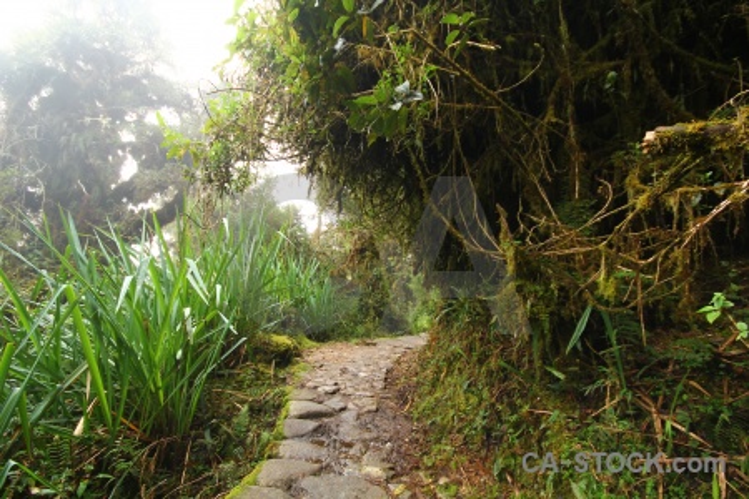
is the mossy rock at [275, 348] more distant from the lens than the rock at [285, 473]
yes
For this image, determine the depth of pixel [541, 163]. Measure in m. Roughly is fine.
Roughly 2.6 metres.
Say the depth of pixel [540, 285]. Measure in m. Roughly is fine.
Estimated at 2.4 metres.
